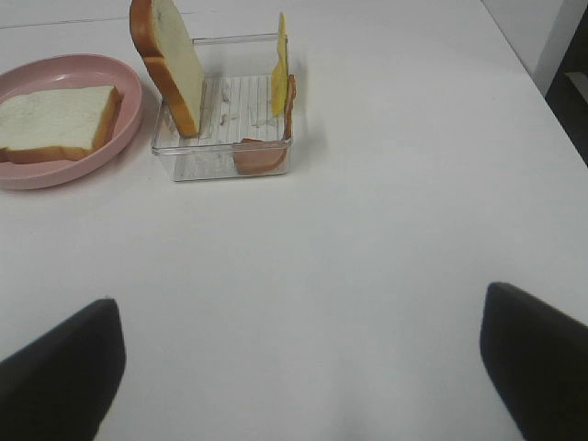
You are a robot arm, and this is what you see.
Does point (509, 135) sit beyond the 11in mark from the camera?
Yes
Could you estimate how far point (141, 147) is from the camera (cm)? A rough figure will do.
Approximately 49cm
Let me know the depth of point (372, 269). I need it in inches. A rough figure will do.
Approximately 15in
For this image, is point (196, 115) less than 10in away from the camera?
No
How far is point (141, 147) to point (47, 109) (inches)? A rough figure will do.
Approximately 4in
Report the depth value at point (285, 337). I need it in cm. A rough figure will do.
Approximately 35cm
